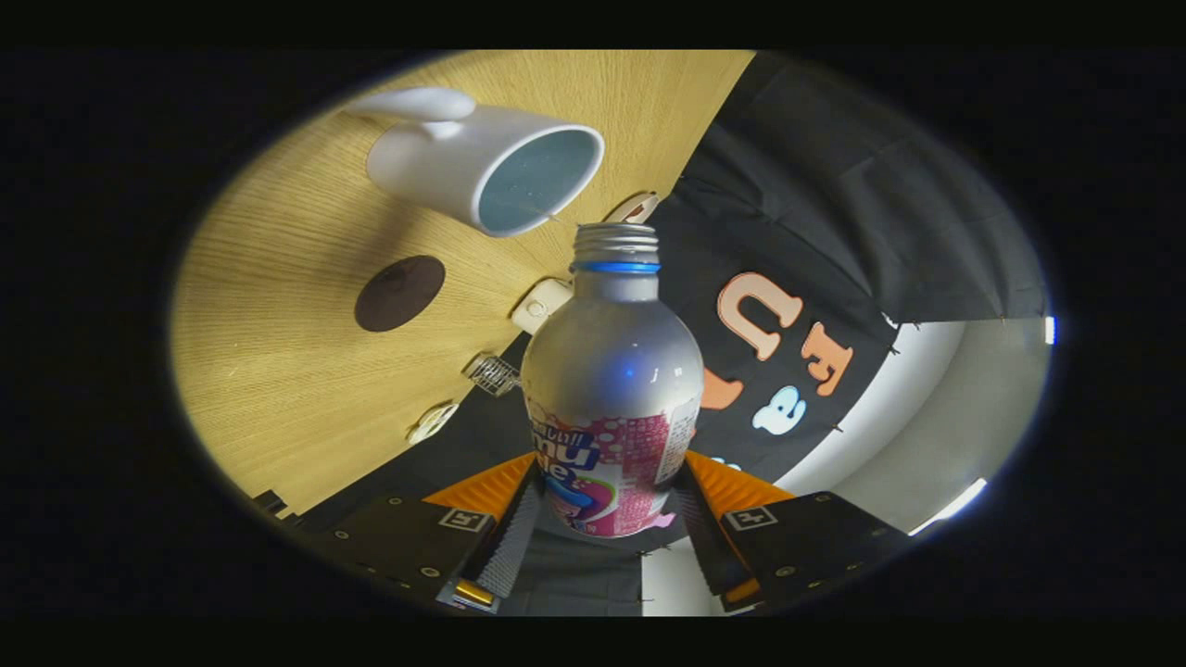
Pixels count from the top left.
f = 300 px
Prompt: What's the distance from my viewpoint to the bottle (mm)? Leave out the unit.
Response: 87

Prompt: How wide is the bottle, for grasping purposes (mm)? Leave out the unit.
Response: 63

